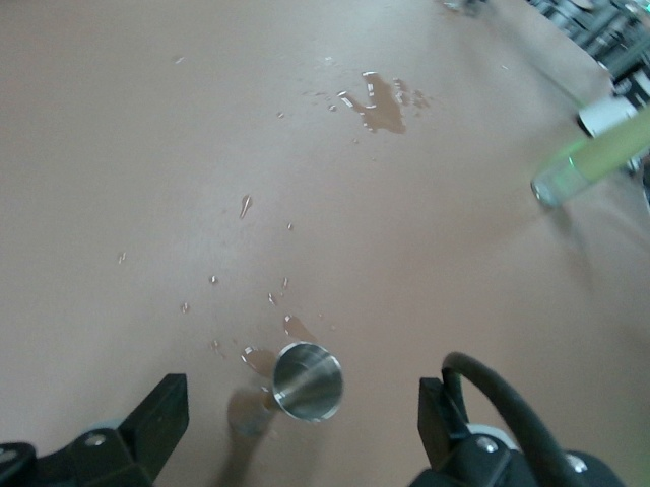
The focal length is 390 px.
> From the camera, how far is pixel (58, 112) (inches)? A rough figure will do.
about 15 in
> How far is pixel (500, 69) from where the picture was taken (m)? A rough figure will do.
about 1.00 m
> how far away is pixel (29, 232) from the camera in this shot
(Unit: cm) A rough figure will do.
about 31 cm
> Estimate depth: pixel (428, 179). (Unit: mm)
about 612 mm
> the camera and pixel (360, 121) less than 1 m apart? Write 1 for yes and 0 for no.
1
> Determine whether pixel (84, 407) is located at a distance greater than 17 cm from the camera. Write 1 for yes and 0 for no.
1
